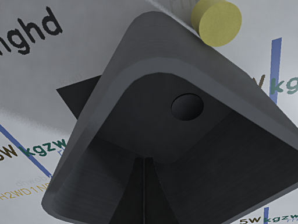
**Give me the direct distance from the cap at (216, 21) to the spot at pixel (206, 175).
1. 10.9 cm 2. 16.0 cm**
1. 10.9 cm

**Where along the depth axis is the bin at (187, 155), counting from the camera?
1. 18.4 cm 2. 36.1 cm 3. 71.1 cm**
1. 18.4 cm

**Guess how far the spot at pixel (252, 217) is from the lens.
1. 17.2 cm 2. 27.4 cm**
2. 27.4 cm

